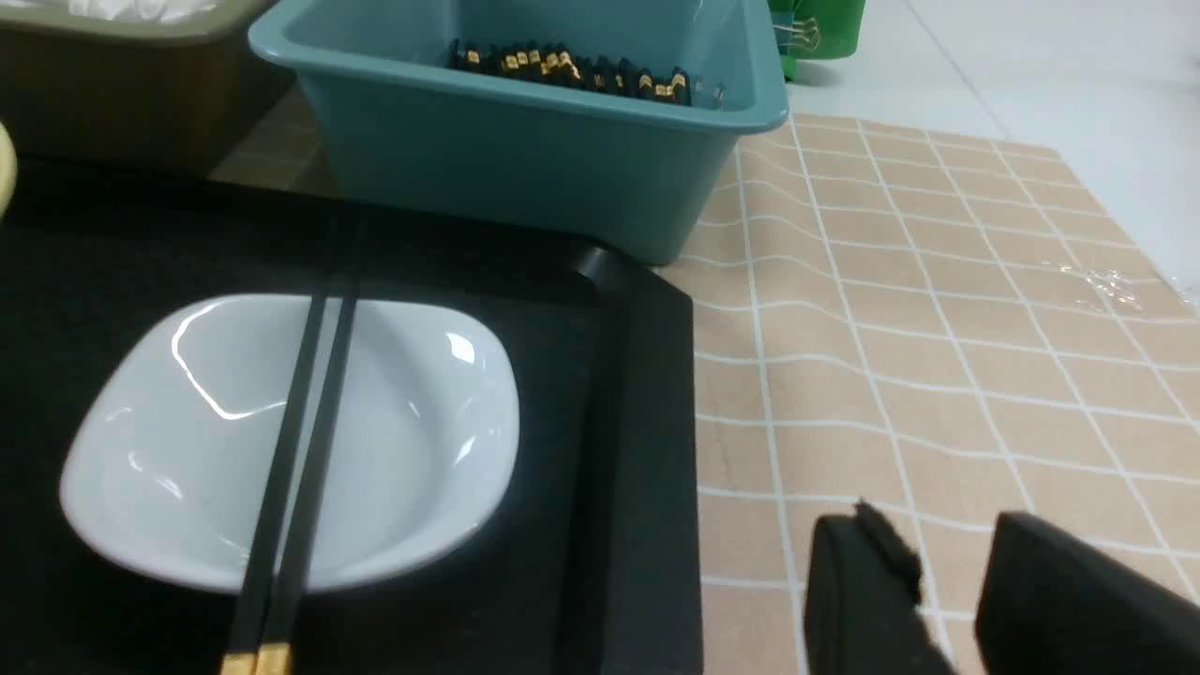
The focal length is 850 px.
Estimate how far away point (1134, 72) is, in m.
0.795
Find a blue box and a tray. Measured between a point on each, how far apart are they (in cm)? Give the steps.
Blue box: at (526, 159), depth ≈ 37.4 cm
Tray: at (637, 422), depth ≈ 29.0 cm
Difference in the image plane ≈ 11.8 cm
Depth difference = 37.4 - 29.0 = 8.4 cm
Distance = √(difference in the image plane² + depth difference²) = √(11.8² + 8.4²) = 14.5 cm
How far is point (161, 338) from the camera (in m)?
0.280
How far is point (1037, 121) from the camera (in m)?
0.653
